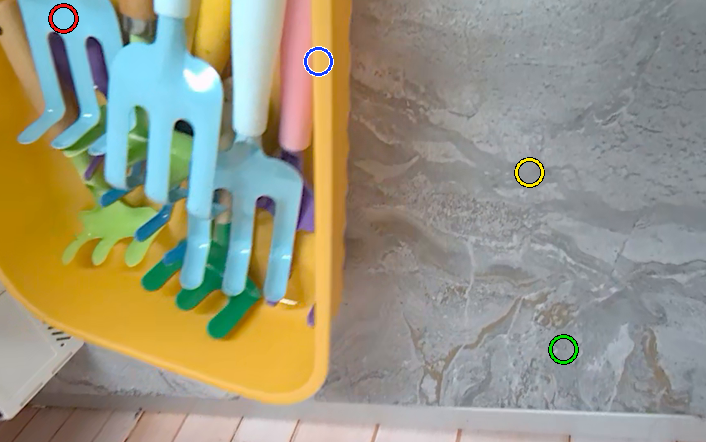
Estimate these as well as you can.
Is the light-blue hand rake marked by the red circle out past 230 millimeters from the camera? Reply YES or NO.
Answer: YES
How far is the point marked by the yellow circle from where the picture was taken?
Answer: 281 millimeters
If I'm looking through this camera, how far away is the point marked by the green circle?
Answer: 325 millimeters
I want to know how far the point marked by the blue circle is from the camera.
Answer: 215 millimeters
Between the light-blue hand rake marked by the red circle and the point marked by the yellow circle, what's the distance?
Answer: 250 millimeters
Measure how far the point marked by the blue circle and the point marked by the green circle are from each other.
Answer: 215 millimeters
